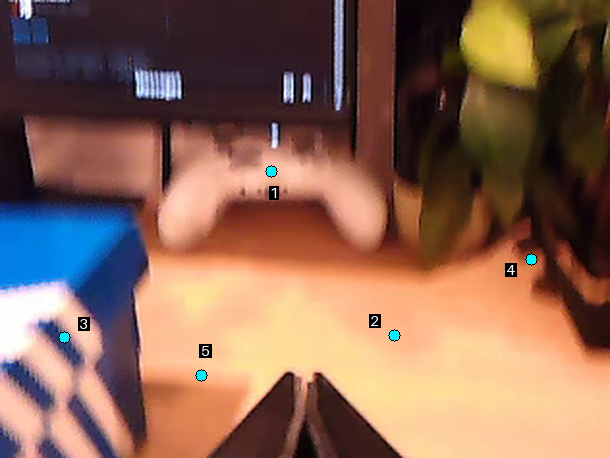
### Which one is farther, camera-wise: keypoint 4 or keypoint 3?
keypoint 4

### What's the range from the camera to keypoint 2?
19.3 in

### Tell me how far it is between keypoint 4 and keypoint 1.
7.2 in

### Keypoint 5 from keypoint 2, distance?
4.3 in

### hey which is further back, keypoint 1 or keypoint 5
keypoint 1

